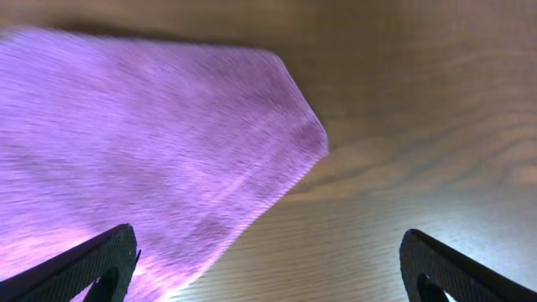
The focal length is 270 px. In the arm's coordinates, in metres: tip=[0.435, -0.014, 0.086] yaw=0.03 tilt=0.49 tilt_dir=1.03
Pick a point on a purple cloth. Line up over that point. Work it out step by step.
Purple cloth: at (163, 135)
Spot straight below the gripper: (230, 199)
Offset right in the image: about -0.041 m
Offset up in the image: about 0.041 m
Image right, in the arm's axes = (cos(yaw), sin(yaw)) = (cos(0.03), sin(0.03)) = (1.000, 0.030)
Image up, in the arm's axes = (-sin(yaw), cos(yaw)) = (-0.030, 1.000)
Move = offset right * image right + offset up * image up = -0.041 * (1.000, 0.030) + 0.041 * (-0.030, 1.000) = (-0.042, 0.040) m
Target = tip + move = (0.435, -0.014) + (-0.042, 0.040) = (0.393, 0.026) m
Distance to move = sqrt((-0.042)^2 + 0.040^2) = 0.058 m
Lined up before the move (within 0.02 m)? 0.058 >= 0.02, so no
